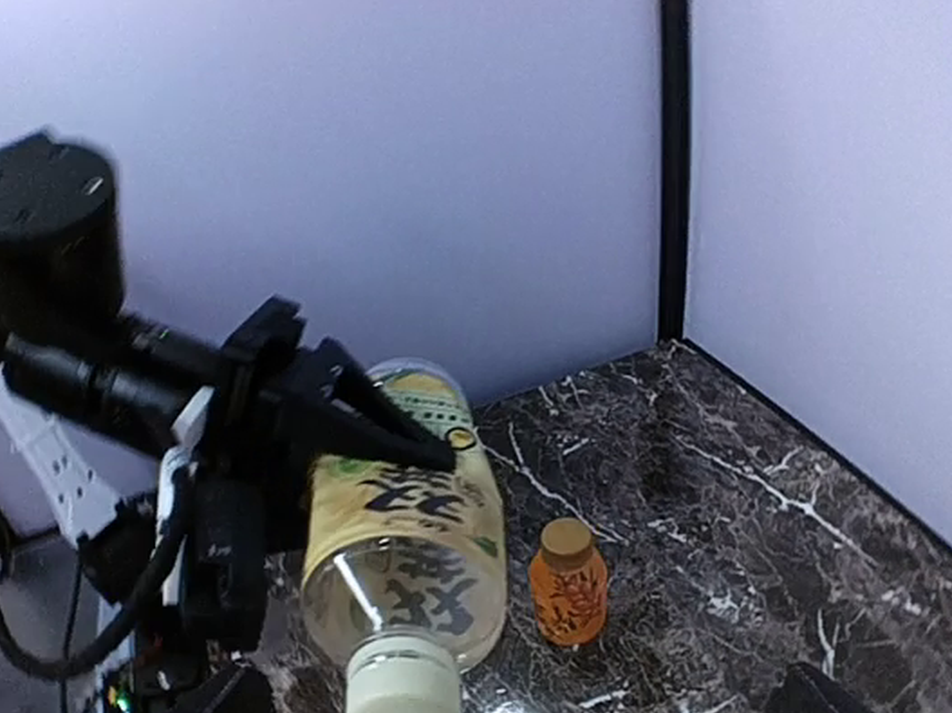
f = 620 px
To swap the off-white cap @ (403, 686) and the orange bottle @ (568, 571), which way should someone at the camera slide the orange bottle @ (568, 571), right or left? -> left
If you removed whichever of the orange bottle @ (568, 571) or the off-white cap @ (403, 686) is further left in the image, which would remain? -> the orange bottle
